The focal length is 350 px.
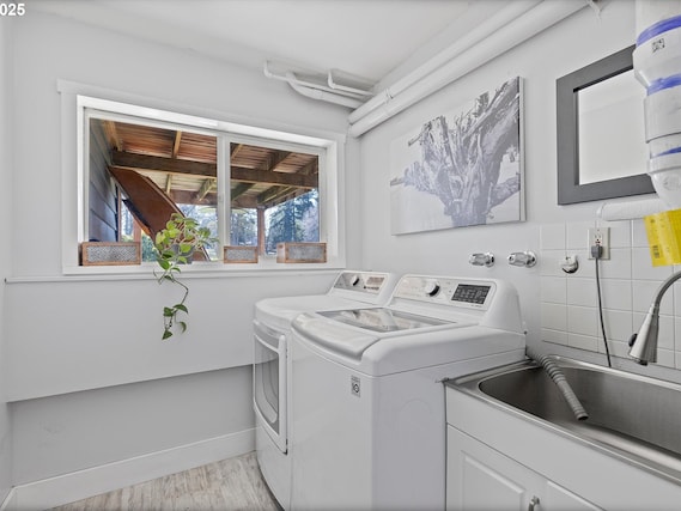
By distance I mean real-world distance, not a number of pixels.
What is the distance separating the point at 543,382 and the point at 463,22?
1.83 m

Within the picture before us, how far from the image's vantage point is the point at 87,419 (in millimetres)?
1954

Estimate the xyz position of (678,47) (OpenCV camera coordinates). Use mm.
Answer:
(749, -462, 759)

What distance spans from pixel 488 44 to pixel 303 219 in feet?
5.47

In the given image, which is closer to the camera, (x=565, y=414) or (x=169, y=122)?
(x=565, y=414)

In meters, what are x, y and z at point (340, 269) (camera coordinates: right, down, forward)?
(0.00, 0.11, 2.68)

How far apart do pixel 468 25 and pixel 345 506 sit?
2.26 m

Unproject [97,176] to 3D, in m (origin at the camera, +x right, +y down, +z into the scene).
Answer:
(-1.43, -0.47, 2.15)

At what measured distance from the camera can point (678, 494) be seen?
0.63 metres

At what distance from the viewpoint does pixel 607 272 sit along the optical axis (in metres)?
1.25

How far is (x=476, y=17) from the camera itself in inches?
71.5

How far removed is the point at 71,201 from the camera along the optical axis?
1.90 m

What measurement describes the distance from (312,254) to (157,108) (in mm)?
1326

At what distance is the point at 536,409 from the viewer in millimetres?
1243

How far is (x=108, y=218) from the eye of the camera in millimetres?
2194

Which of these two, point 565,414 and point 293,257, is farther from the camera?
point 293,257

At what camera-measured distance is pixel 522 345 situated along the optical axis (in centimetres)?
133

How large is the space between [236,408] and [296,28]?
7.61 feet

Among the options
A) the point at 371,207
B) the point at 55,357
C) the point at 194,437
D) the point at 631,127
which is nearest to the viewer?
the point at 631,127

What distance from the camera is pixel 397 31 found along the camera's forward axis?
2024 millimetres

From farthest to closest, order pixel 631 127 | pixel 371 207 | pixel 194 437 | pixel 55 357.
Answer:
pixel 371 207
pixel 194 437
pixel 55 357
pixel 631 127

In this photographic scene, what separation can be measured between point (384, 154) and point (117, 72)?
5.42ft
